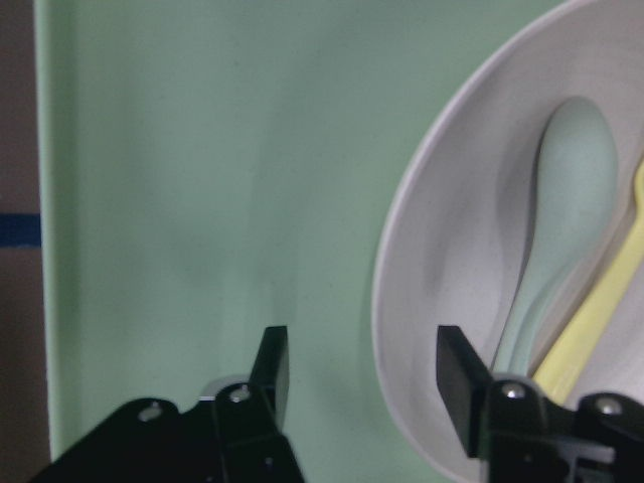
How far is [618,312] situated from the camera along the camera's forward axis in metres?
0.235

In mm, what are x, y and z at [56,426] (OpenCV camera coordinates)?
(-89, 61, 152)

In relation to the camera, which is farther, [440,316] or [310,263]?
[440,316]

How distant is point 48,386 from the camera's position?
0.150 m

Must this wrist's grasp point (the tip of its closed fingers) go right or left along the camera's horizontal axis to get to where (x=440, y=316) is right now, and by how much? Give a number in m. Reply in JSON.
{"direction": "right", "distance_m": 0.033}

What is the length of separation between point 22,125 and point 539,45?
0.529ft

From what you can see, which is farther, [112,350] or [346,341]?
[346,341]

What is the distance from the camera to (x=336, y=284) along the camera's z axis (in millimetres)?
175

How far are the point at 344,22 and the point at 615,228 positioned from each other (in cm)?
14.7

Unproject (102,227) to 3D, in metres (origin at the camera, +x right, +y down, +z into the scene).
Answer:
(-0.069, -0.004, 0.143)

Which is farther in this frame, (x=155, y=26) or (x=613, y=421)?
(x=155, y=26)

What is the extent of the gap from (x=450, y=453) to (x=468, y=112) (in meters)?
0.136

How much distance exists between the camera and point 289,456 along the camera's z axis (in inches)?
3.17

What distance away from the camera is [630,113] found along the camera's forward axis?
193 millimetres

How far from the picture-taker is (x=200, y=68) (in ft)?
0.459

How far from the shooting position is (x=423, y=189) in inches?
6.41

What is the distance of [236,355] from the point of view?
0.170 m

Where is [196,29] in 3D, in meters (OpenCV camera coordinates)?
(-0.039, -0.061, 0.136)

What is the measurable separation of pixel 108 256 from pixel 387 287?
0.311 feet

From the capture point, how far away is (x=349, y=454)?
0.201m

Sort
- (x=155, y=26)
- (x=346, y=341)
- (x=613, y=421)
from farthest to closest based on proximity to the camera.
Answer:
(x=346, y=341)
(x=155, y=26)
(x=613, y=421)

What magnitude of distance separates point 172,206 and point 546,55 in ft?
0.447

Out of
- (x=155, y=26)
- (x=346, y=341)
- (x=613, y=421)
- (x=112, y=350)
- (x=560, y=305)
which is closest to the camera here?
(x=613, y=421)

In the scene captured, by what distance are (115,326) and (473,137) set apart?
13.6 cm

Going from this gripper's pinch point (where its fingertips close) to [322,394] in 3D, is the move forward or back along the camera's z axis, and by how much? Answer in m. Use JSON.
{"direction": "forward", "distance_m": 0.028}

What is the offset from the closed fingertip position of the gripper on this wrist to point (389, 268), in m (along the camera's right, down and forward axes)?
(0.010, -0.028, 0.011)

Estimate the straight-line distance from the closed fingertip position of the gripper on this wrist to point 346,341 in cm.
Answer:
2.5
